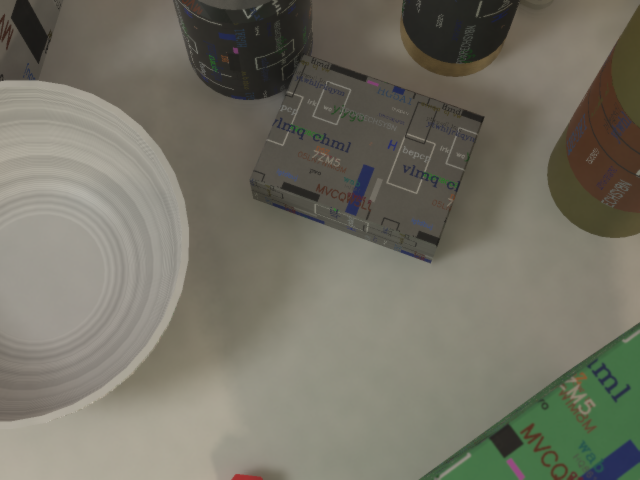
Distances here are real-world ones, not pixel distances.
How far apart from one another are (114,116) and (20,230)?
79 millimetres

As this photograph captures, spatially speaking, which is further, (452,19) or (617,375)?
(452,19)

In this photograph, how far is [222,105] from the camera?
510mm

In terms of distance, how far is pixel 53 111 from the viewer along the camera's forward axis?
1.536 ft

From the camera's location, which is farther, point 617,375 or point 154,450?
point 154,450

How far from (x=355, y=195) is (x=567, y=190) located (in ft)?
0.32

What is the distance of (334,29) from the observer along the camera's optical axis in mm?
521

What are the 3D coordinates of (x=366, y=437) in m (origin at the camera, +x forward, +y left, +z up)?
(0.467, -0.021, -0.088)

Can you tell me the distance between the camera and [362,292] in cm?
48.5

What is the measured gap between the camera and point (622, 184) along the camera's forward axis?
42.9 centimetres

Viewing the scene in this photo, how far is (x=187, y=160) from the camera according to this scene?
503 millimetres

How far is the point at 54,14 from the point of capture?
0.52m

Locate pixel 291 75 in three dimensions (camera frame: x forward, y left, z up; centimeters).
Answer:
(49.7, 1.3, 7.8)

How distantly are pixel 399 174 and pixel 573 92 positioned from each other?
0.11m

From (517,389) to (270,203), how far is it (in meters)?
0.14

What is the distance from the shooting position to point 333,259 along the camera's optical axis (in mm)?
489

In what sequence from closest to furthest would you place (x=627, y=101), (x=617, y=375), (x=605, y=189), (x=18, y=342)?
(x=617, y=375) → (x=627, y=101) → (x=605, y=189) → (x=18, y=342)

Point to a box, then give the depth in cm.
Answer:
[365, 157], 47.2 cm
